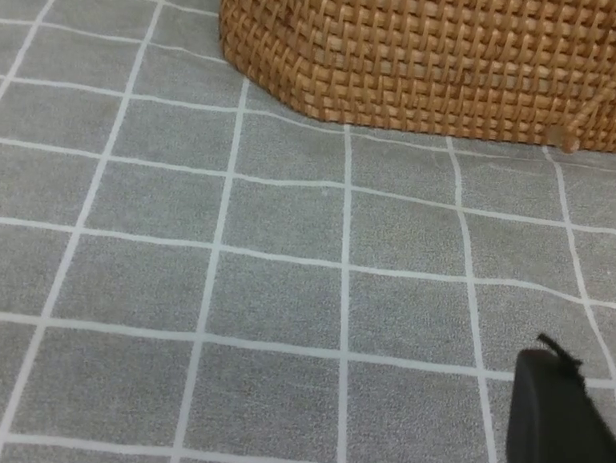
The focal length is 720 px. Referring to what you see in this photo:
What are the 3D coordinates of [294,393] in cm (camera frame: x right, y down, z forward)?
(-0.4, 5.2, 23.5)

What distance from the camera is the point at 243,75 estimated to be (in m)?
0.345

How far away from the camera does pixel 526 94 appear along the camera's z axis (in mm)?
321

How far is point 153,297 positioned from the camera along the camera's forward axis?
25.2cm

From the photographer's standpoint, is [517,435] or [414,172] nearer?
[517,435]

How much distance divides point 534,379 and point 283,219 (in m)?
0.192

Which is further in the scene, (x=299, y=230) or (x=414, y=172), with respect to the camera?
(x=414, y=172)

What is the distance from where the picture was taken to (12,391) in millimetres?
221

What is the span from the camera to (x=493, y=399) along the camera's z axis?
0.804 ft

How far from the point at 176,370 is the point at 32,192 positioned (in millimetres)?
94

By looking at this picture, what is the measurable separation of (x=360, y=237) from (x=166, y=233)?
75 mm

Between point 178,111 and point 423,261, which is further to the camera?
point 178,111

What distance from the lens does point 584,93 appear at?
32.2cm

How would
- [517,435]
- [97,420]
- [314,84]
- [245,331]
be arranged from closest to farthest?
[517,435] → [97,420] → [245,331] → [314,84]

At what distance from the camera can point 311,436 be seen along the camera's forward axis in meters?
0.226

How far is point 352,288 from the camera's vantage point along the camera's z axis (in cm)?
26.8

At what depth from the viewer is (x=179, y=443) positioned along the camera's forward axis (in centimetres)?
21.8

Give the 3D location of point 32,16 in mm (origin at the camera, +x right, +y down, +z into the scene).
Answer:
(-131, -103, 350)

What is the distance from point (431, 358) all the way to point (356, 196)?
0.080 m

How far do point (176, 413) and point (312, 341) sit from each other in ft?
0.170

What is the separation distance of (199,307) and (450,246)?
105 millimetres

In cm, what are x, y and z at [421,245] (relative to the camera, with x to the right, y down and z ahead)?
(4.6, 0.5, 28.8)

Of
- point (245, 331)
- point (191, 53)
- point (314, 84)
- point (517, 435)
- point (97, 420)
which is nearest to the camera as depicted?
point (517, 435)
